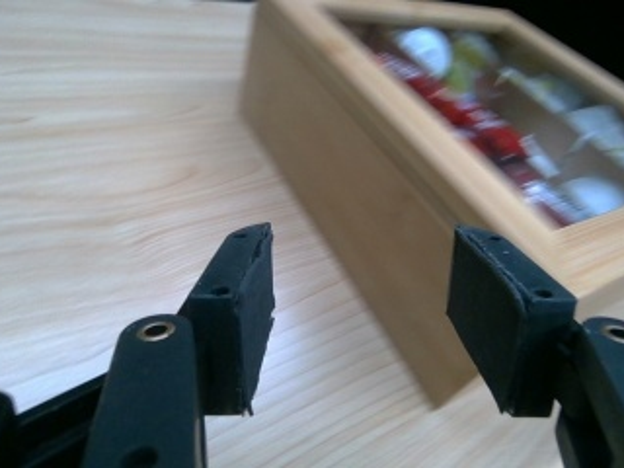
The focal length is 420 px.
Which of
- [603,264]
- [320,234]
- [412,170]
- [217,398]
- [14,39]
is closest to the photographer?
[217,398]

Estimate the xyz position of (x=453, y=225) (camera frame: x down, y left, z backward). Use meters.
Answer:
(-0.003, -0.052, -0.154)

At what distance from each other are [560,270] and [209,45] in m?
0.323

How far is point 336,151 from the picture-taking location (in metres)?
0.209

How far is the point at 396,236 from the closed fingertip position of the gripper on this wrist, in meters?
0.073

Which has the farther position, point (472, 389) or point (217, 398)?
point (472, 389)

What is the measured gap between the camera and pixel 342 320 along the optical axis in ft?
0.669

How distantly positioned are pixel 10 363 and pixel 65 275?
1.58 inches

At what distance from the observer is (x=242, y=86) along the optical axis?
0.284 metres

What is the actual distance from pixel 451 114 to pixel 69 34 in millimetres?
278

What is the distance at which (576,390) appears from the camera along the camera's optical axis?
0.067 m

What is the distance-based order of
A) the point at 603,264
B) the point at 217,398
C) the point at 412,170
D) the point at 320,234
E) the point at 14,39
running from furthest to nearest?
the point at 14,39 → the point at 320,234 → the point at 412,170 → the point at 603,264 → the point at 217,398

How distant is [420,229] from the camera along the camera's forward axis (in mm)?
169

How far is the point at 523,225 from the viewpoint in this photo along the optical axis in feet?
0.466

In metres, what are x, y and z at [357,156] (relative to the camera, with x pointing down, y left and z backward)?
(-0.036, -0.021, -0.195)

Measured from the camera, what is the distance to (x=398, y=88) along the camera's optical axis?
0.190 meters

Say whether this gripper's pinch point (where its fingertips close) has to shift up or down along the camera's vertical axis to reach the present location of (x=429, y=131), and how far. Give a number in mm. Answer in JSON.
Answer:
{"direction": "up", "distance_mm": 49}

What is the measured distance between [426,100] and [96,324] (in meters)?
0.187

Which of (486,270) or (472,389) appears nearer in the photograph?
(486,270)

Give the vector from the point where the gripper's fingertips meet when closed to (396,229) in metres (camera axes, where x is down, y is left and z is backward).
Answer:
(-0.010, -0.024, -0.068)

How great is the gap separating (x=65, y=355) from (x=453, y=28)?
328mm

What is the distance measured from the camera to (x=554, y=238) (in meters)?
0.142

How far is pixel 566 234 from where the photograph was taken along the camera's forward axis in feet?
0.475

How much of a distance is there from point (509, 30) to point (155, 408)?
39.6 cm

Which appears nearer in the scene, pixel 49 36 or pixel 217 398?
pixel 217 398

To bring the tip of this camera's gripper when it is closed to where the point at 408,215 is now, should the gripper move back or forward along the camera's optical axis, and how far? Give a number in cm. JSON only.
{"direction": "forward", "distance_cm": 6.0}

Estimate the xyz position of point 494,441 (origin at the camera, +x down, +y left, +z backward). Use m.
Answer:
(0.091, -0.080, -0.183)
